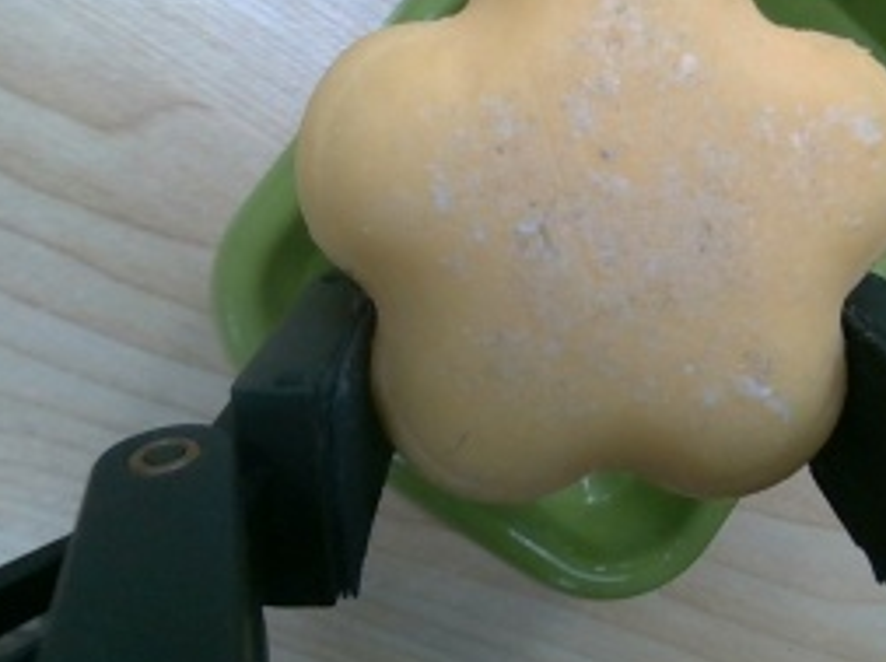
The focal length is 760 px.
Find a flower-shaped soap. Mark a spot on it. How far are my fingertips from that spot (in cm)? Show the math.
Where the fingertips would meet: pixel (608, 348), depth ≈ 11.2 cm
Flower-shaped soap: pixel (607, 162), depth ≈ 7.4 cm
Ahead = object depth − fingertip depth = 7.4 − 11.2 = -3.8 cm
Right of the fingertips ≈ -0.3 cm
Down from the fingertips ≈ -2.1 cm
Straight-line distance = √(ahead² + right² + down²) = √((-3.8)² + (-0.3)² + (-2.1)²) = 4.4 cm
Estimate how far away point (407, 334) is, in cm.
7.9
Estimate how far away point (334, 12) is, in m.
0.15
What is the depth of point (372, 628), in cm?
15.5
